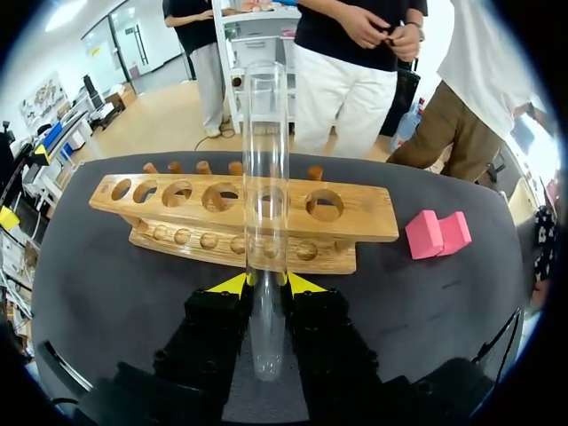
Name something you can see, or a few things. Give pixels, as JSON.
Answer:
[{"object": "pink block", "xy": [437, 232]}]

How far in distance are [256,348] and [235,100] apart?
4.857ft

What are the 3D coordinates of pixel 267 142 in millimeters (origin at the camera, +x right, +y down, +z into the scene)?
(-2, -30, 83)

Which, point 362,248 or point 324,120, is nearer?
point 362,248

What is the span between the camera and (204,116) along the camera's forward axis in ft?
4.502

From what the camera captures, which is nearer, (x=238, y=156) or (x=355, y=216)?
(x=355, y=216)

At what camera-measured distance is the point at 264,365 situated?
0.271ft

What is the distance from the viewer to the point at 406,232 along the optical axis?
17.7cm

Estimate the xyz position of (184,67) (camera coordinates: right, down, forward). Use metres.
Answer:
(-1.823, -2.863, 2.741)

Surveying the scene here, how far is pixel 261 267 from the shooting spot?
0.289 feet

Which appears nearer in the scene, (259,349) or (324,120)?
(259,349)

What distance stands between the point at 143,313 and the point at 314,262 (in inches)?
7.09

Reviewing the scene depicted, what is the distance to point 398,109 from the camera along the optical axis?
118.4 centimetres

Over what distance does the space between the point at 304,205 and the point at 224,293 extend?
61 millimetres

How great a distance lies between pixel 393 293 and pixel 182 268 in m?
0.211

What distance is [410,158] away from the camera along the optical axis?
631mm

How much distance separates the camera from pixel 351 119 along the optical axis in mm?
531

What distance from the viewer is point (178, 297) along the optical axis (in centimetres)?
14.8
